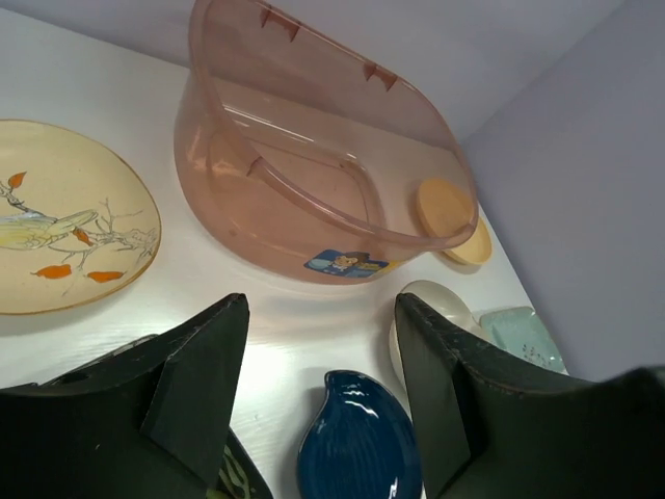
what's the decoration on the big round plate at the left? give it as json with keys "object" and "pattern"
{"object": "cream round plate", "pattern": "bare branches with orange leaves and a pale yellow-green figure"}
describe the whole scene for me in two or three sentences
two dark gripper fingers reach in from the bottom over a white tabletop next to a pale wall. a translucent pinkish bin sits toward the back, with a decorated cream plate on the left and a glossy dark blue dish between the fingers. a few other pieces, including yellow, white and pale green ones, are over on the right.
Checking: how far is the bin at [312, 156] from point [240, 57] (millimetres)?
182 millimetres
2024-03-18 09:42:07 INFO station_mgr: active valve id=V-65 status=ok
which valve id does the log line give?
V-65
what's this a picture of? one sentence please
a robot gripper's view of a white table with a see-through pinkish bin and several dishes around it.
